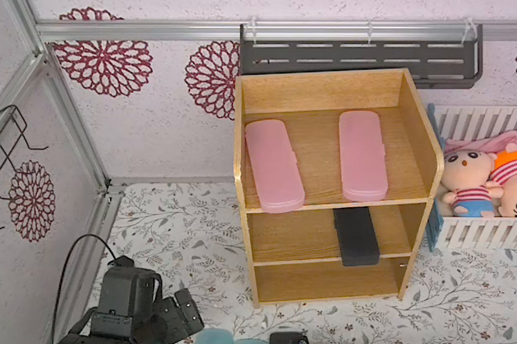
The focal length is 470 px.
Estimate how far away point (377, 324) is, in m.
0.977
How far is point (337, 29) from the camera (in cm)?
93.7
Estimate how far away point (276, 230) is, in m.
0.919
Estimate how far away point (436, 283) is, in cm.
103.8
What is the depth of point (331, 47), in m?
0.958
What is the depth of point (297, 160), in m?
0.802
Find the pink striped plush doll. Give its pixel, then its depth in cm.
(467, 162), 104.9 cm
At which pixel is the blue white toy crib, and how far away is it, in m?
(507, 179), 1.065 m
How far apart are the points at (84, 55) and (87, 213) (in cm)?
41.8
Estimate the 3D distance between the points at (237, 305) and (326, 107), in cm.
45.4
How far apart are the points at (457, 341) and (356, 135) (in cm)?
47.0
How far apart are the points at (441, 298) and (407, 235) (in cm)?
20.5
